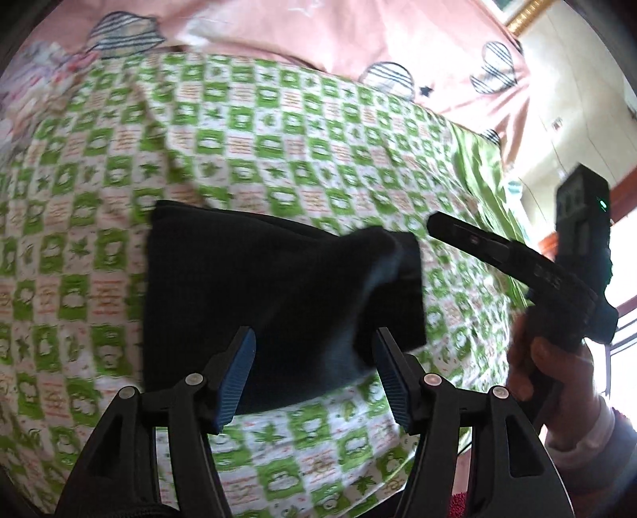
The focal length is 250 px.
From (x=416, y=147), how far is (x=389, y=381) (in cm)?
50.6

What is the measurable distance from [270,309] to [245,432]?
114 millimetres

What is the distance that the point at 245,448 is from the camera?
162 mm

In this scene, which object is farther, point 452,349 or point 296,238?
point 452,349

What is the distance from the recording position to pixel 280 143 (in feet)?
1.02

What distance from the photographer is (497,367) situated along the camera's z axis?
30.4 cm

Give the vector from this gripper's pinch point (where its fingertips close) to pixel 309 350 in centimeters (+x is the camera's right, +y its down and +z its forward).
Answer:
(-0.2, 2.2, 3.2)

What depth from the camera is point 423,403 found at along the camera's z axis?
2.62 inches

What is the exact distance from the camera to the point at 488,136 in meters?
0.58

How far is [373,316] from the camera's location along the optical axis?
183 mm

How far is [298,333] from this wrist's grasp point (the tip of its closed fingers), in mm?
37

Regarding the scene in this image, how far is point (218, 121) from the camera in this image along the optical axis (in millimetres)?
268

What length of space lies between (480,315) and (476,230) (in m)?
0.29

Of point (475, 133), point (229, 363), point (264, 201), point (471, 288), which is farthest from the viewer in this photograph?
point (475, 133)

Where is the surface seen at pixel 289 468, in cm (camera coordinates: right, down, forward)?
(-2.2, 18.2, 16.7)

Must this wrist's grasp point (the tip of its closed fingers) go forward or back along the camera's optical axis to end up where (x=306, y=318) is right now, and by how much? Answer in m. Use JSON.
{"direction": "forward", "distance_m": 0.038}

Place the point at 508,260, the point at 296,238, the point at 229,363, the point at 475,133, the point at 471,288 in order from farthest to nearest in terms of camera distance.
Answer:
the point at 475,133
the point at 471,288
the point at 296,238
the point at 508,260
the point at 229,363

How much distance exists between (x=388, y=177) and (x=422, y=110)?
276 millimetres

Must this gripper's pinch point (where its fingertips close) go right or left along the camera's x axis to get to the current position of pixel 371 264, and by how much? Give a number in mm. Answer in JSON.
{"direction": "right", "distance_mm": 44}

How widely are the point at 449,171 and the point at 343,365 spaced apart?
0.53m

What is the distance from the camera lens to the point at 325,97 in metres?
0.36

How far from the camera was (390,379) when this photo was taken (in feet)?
0.29

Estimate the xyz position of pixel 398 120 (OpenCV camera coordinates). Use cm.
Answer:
(18.1, -31.1, 43.2)

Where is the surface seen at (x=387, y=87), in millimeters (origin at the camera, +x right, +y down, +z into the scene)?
(168, -405, 426)

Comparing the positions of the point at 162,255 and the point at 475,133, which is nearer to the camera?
the point at 162,255

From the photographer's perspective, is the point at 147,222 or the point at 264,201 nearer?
the point at 147,222

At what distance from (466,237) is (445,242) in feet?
0.06
